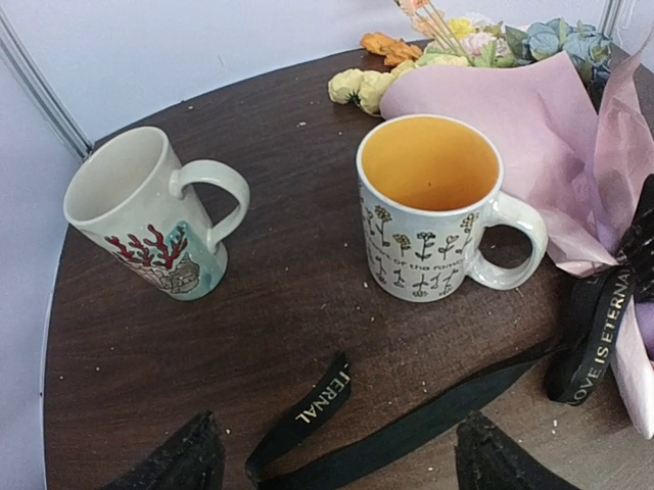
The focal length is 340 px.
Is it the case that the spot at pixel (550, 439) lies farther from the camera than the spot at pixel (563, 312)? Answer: Nope.
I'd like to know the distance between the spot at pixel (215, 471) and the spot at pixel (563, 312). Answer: Roughly 11.0 inches.
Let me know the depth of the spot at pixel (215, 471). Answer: Roughly 3.4 inches.
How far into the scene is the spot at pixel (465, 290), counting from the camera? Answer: Roughly 10.6 inches.
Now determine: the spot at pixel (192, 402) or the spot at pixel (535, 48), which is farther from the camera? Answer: The spot at pixel (535, 48).
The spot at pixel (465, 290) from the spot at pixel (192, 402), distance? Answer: Roughly 9.6 inches.
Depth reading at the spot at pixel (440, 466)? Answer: Roughly 8.0 inches.
